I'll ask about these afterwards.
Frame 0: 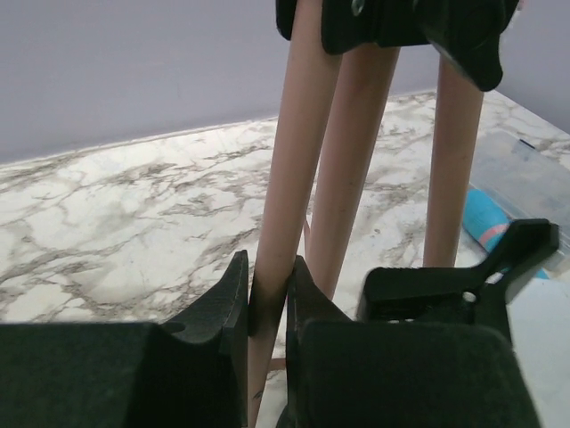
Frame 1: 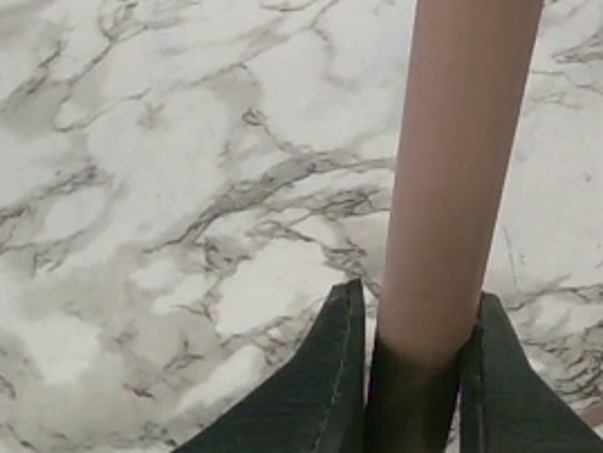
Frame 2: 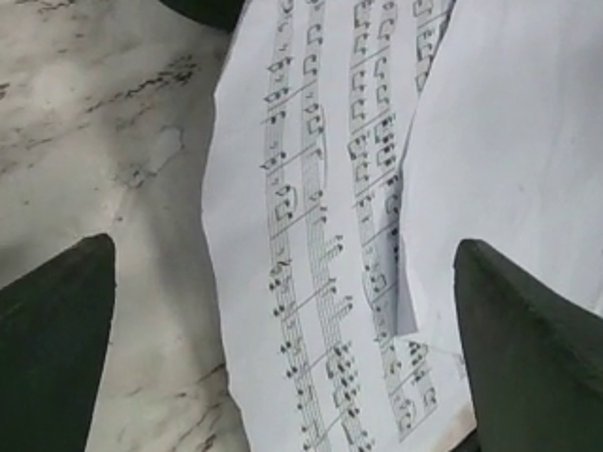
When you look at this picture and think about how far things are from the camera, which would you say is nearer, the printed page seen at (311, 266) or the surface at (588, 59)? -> The printed page seen at (311, 266)
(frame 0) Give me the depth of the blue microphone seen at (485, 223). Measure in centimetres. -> 40.8 cm
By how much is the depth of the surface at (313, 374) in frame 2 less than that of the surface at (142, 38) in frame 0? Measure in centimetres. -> 23.7 cm
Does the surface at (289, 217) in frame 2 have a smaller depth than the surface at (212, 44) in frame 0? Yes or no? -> Yes
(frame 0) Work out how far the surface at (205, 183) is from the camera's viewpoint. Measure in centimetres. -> 48.3 cm
